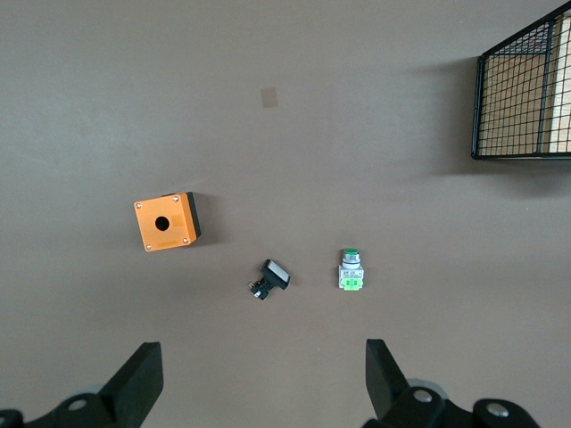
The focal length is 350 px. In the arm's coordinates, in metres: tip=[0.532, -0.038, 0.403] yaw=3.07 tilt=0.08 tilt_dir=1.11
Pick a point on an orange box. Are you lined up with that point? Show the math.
Orange box: at (165, 223)
Where the gripper would land: (289, 214)
Error right in the image ≈ -0.183 m
Error up in the image ≈ 0.000 m
Image right, in the arm's axes = (cos(yaw), sin(yaw)) = (cos(3.07), sin(3.07)) = (-0.997, 0.072)
Image up, in the arm's axes = (-sin(yaw), cos(yaw)) = (-0.072, -0.997)
Move = error right × image right + error up × image up = -0.183 × (-0.997, 0.072) + 0.000 × (-0.072, -0.997) = (0.182, -0.013) m
Goal = tip + move = (0.532, -0.038) + (0.182, -0.013) = (0.714, -0.051) m
Length of the move = √(0.182² + (-0.013)²) = 0.182 m
Lined up (within 0.02 m)? 0.182 ≥ 0.02, so no
